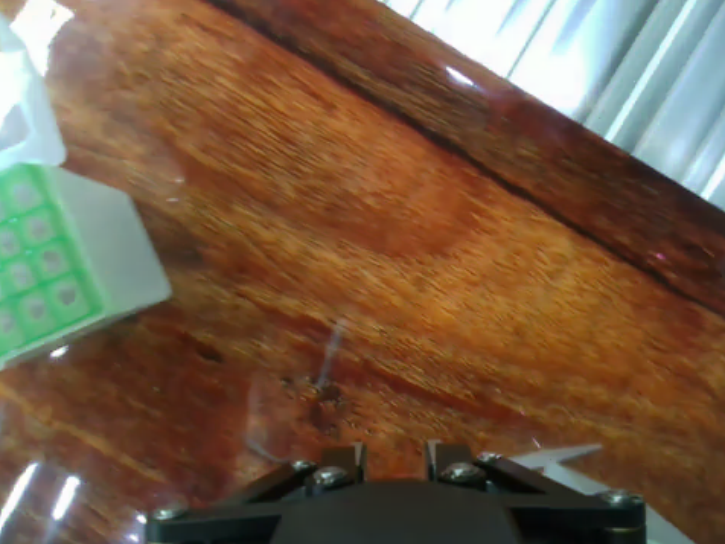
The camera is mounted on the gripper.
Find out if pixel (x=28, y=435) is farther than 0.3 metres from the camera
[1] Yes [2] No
[1] Yes
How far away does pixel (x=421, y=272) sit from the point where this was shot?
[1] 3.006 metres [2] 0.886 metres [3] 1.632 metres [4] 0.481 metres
[4] 0.481 metres
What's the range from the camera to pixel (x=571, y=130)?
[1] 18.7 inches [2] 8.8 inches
[1] 18.7 inches
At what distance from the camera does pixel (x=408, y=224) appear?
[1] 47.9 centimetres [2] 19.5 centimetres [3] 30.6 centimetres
[1] 47.9 centimetres
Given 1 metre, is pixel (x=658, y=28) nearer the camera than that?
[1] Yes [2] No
[1] Yes
